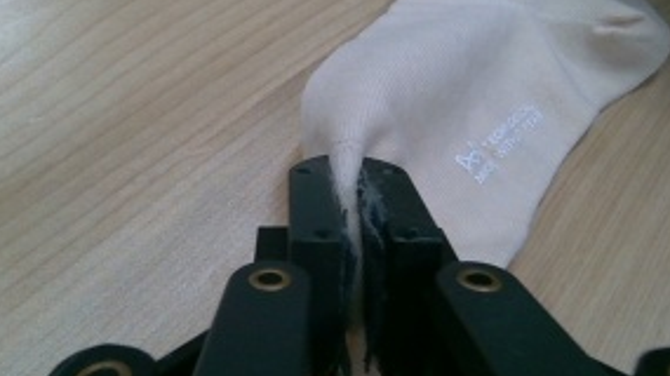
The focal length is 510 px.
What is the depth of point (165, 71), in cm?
15.3
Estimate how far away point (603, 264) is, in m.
0.143
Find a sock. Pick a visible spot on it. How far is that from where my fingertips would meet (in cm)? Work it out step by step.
Where the fingertips would meet: pixel (335, 226), depth ≈ 11.4 cm
Sock: pixel (518, 36), depth ≈ 17.5 cm
Forward = object depth - fingertip depth = 17.5 - 11.4 = 6.1 cm
Right of the fingertips ≈ 6.8 cm
Down from the fingertips ≈ -6.1 cm
Straight-line distance = √(forward² + right² + down²) = √(6.1² + 6.8² + (-6.1)²) = 11.0 cm
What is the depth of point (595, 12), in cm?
18.0
